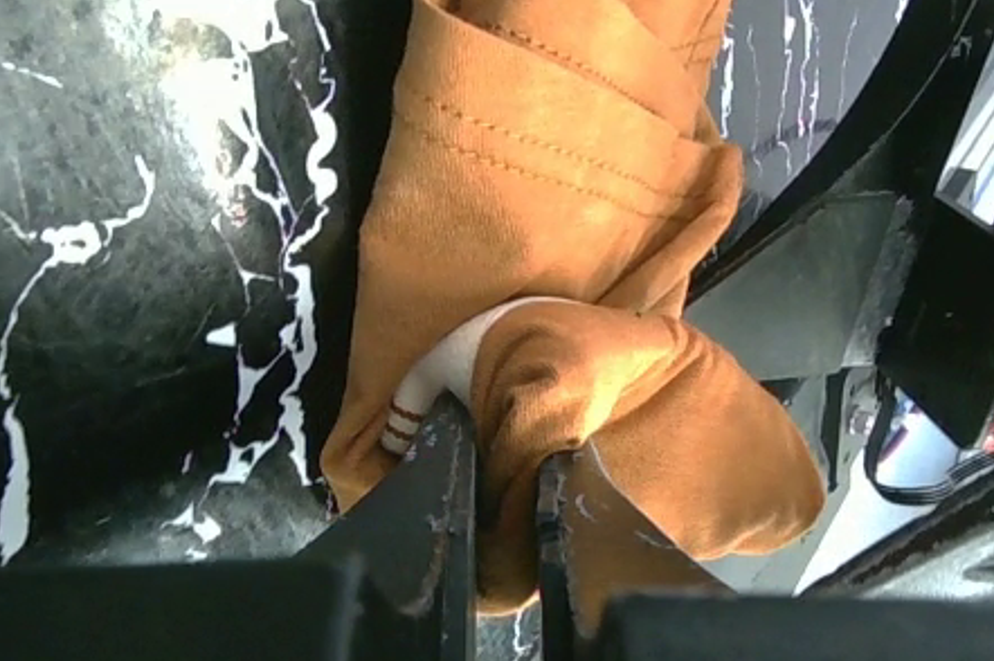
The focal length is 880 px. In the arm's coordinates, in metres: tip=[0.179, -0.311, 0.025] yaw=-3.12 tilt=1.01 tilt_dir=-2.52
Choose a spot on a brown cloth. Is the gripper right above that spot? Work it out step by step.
Brown cloth: pixel (558, 163)
Where the gripper would land: (427, 385)
Gap right in the picture ≈ 0.007 m
Gap up in the picture ≈ 0.044 m
Picture right, in the arm's axes = (cos(yaw), sin(yaw)) = (cos(-3.12), sin(-3.12)) = (-1.000, -0.022)
Picture up, in the arm's axes = (-sin(yaw), cos(yaw)) = (0.022, -1.000)
Move = gap right × picture right + gap up × picture up = 0.007 × (-1.000, -0.022) + 0.044 × (0.022, -1.000) = (-0.006, -0.044) m
Goal = tip + move = (0.179, -0.311) + (-0.006, -0.044) = (0.173, -0.355) m
Distance to move = √((-0.006)² + (-0.044)²) = 0.044 m
Lined up (within 0.02 m)? 0.044 ≥ 0.02, so no
